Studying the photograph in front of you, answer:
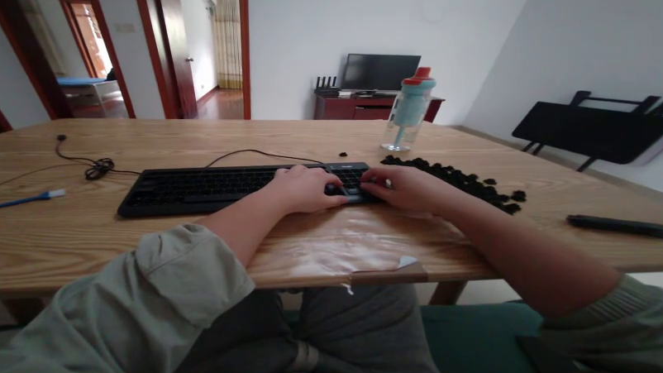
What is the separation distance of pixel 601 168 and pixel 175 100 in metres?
3.701

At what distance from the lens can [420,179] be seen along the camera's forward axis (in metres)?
0.374

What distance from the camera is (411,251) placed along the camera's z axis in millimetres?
350

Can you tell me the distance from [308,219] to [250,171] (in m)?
0.163

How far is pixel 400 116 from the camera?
2.061ft

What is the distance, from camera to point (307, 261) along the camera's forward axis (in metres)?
0.302

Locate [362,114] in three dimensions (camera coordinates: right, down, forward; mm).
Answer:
(275, -903, 2471)

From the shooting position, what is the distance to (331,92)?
2.411m

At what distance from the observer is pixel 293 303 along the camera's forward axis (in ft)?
1.992

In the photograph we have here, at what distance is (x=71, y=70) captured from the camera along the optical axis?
12.811 feet

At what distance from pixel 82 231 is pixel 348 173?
421 millimetres

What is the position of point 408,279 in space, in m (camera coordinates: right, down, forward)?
(0.078, 0.132, 0.317)

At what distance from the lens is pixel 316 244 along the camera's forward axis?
0.329m

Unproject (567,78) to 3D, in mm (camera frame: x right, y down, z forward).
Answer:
(1696, -1072, 2235)

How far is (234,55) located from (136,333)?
22.729ft

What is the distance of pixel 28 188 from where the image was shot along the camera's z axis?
1.057ft
